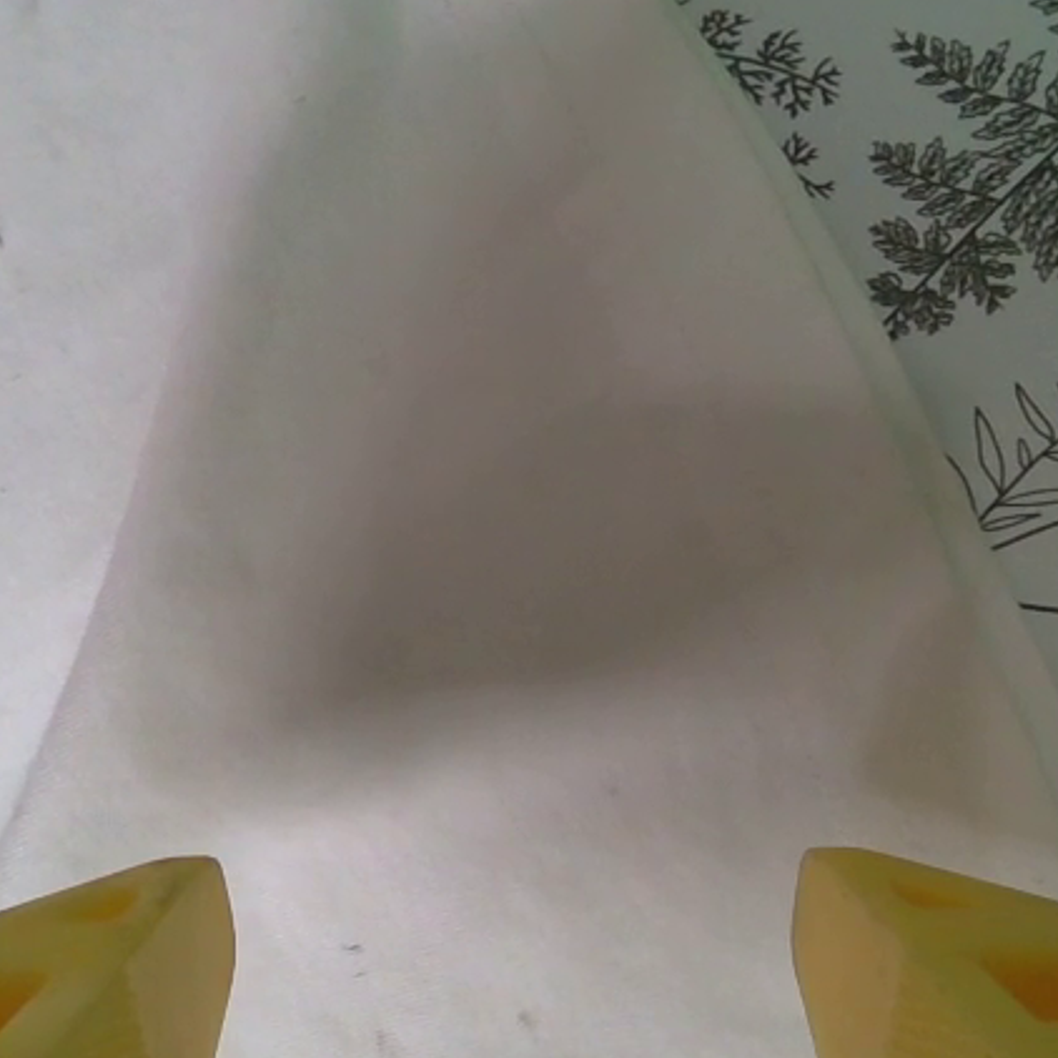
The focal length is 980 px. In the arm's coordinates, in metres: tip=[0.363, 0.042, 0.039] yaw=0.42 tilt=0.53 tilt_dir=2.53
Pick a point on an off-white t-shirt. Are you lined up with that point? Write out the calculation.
Off-white t-shirt: pixel (447, 555)
Going straight down, the gripper lands at: (573, 820)
Error right in the picture ≈ -0.015 m
Error up in the picture ≈ 0.033 m
Picture right, in the arm's axes = (cos(yaw), sin(yaw)) = (cos(0.42), sin(0.42)) = (0.913, 0.408)
Picture up, in the arm's axes = (-sin(yaw), cos(yaw)) = (-0.408, 0.913)
Move = error right * picture right + error up * picture up = -0.015 * (0.913, 0.408) + 0.033 * (-0.408, 0.913) = (-0.027, 0.024) m
Goal = tip + move = (0.363, 0.042) + (-0.027, 0.024) = (0.336, 0.066) m
Distance to move = sqrt((-0.027)^2 + 0.024^2) = 0.036 m
Lined up (within 0.02 m)? 0.036 >= 0.02, so no
